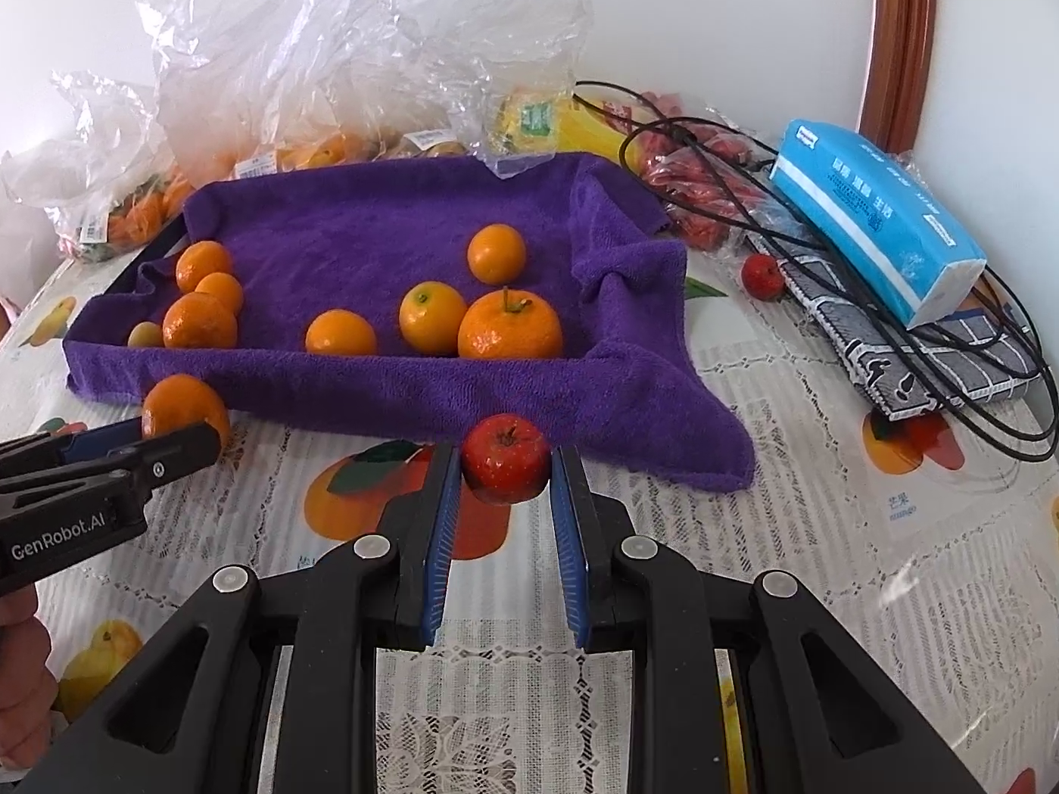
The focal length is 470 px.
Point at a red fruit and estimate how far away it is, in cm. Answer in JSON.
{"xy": [506, 455], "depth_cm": 11.0}
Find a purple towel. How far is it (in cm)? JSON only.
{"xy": [343, 236], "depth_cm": 30.9}
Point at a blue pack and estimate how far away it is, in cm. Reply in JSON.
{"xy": [902, 267], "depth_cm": 19.4}
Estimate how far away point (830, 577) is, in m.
0.128
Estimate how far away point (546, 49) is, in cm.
25.5
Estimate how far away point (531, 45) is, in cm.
25.7
